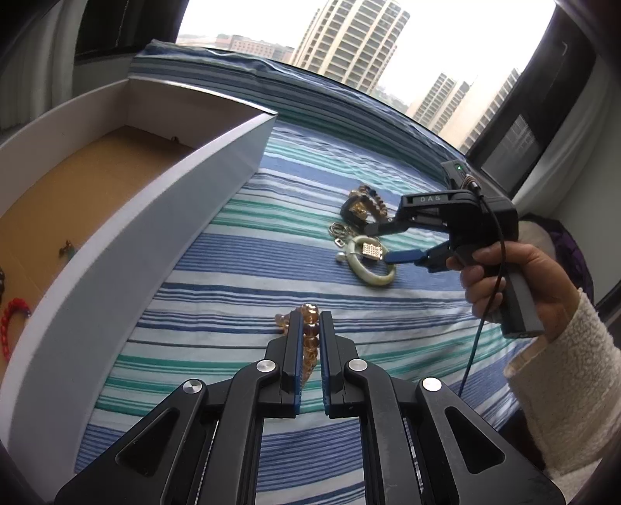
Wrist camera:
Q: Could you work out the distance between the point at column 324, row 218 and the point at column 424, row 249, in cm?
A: ~20.7 cm
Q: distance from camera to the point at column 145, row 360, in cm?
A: ~14.6 cm
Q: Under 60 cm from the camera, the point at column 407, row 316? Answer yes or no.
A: Yes
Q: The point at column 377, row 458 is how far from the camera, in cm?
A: ~3.9 cm
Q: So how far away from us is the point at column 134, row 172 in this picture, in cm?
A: ~25.2 cm
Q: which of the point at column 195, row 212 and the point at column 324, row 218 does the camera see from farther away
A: The point at column 324, row 218
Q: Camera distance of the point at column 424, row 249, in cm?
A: ~41.0 cm
